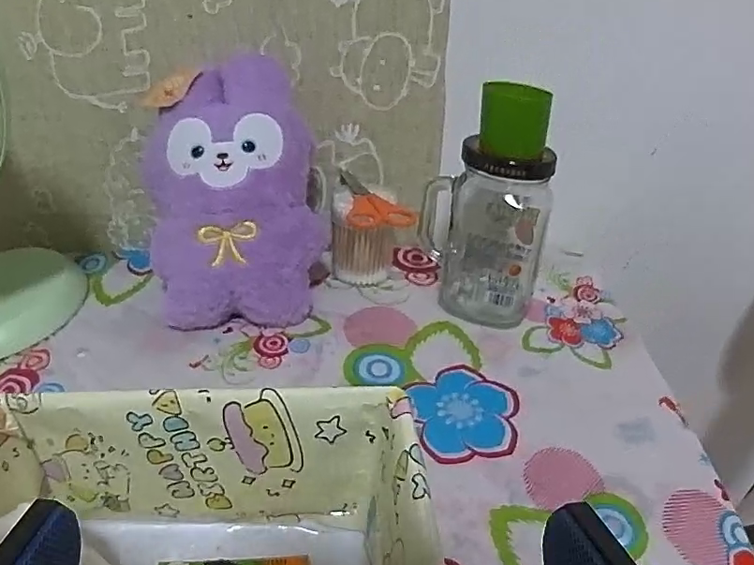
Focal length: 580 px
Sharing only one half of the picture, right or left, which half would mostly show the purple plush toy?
left
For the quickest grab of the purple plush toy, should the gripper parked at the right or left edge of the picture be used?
left
